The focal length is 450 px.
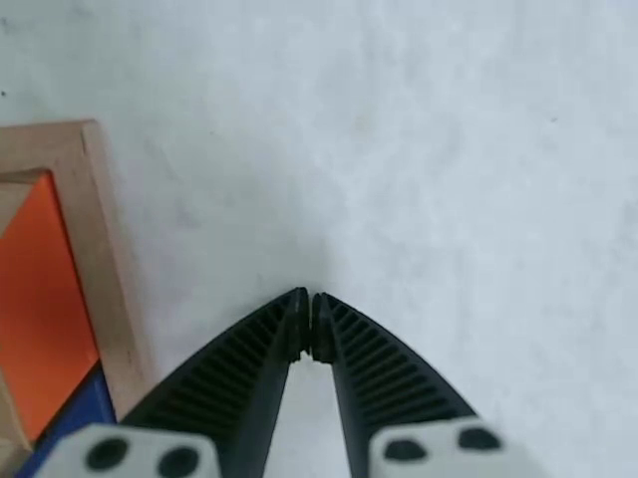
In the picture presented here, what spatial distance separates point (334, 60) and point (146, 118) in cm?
4.6

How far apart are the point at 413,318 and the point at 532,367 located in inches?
1.54

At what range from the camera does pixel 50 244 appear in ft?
0.336

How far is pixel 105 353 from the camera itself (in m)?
0.112

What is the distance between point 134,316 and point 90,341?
12mm

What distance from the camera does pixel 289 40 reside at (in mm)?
101

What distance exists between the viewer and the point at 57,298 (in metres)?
0.106

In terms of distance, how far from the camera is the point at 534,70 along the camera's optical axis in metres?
0.105

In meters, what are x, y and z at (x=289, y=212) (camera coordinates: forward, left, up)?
(0.113, 0.011, 0.007)

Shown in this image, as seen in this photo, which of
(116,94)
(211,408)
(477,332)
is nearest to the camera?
(211,408)

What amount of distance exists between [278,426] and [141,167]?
82 mm

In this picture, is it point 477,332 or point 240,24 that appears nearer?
point 240,24

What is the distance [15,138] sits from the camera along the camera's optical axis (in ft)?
0.321

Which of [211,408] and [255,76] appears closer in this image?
[211,408]

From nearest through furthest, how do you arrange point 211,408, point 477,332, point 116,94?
1. point 211,408
2. point 116,94
3. point 477,332

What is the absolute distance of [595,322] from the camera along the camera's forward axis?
0.415 feet

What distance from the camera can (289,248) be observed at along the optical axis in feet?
0.381

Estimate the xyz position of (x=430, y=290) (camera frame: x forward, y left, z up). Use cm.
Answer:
(12.1, -2.7, -1.4)

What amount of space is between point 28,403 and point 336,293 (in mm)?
81

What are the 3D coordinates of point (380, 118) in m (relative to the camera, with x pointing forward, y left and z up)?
(0.107, -0.012, 0.029)

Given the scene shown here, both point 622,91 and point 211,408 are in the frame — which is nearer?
point 211,408

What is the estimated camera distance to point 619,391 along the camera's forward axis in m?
0.134

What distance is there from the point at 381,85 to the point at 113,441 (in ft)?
0.290
